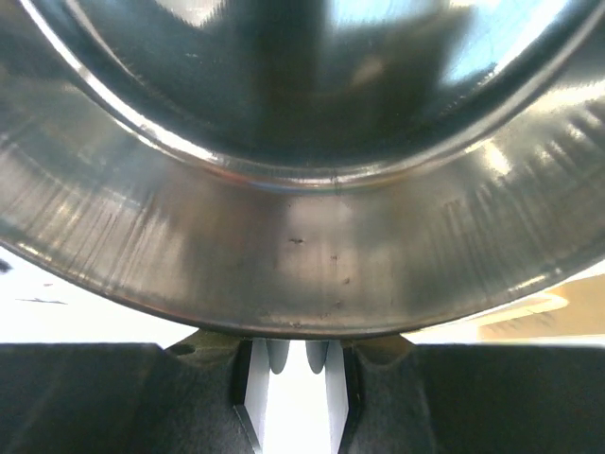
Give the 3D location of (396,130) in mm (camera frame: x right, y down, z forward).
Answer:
(23, -25, 90)

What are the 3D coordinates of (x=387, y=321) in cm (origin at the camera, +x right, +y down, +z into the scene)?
(1.8, 1.9, 7.8)

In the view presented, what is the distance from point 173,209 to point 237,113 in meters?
0.027

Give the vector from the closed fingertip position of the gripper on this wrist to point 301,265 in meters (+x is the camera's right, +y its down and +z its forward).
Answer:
(0.001, -0.011, -0.063)

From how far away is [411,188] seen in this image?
0.093 meters

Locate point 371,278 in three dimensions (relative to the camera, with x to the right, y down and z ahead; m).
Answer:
(0.015, 0.011, 0.083)

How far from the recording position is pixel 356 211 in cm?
9.3

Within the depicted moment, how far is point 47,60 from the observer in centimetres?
7.9

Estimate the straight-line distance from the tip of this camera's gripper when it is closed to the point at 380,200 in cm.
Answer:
6.5

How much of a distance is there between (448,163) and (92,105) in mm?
86

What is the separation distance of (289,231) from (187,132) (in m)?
0.035

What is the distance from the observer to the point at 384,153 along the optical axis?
94 millimetres

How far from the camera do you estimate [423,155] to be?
93mm

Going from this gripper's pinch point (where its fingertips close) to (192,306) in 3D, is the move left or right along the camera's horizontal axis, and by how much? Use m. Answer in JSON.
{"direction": "left", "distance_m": 0.022}

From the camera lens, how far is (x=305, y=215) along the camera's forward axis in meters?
0.093

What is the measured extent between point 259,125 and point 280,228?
1.00 inches

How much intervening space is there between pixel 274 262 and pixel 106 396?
5.7 centimetres

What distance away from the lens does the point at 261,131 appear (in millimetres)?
90

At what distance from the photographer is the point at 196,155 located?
0.093 meters

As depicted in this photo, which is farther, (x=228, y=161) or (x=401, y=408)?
(x=228, y=161)

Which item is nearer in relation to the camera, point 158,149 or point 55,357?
point 55,357

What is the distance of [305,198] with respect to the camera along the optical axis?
0.312ft

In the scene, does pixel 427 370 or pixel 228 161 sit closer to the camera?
pixel 427 370

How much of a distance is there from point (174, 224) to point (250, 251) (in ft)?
0.062
